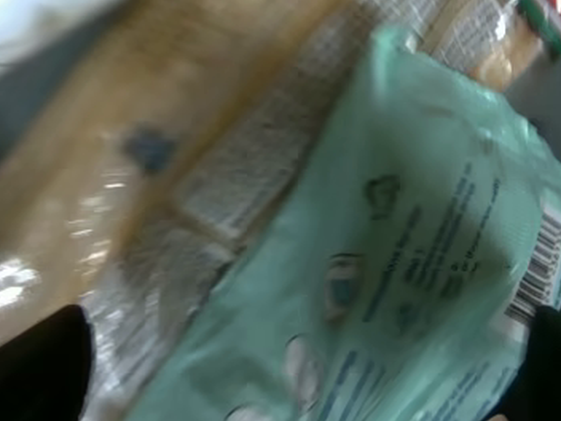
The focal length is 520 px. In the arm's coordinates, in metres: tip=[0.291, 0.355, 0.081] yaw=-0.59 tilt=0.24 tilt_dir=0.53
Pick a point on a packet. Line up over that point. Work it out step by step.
Packet: pixel (356, 334)
Going straight down, the gripper lands at: (293, 321)
Gap right in the picture ≈ 0.011 m
Gap up in the picture ≈ -0.001 m
Picture right, in the arm's axes = (cos(yaw), sin(yaw)) = (cos(-0.59), sin(-0.59)) = (0.831, -0.556)
Picture up, in the arm's axes = (-sin(yaw), cos(yaw)) = (0.556, 0.831)
Move = gap right * picture right + gap up * picture up = 0.011 * (0.831, -0.556) + (-0.001) * (0.556, 0.831) = (0.009, -0.007) m
Target = tip + move = (0.291, 0.355) + (0.009, -0.007) = (0.300, 0.348) m
Length of the move = sqrt(0.009^2 + (-0.007)^2) = 0.011 m
Lined up to begin with (within 0.02 m)? 0.011 < 0.02, so yes
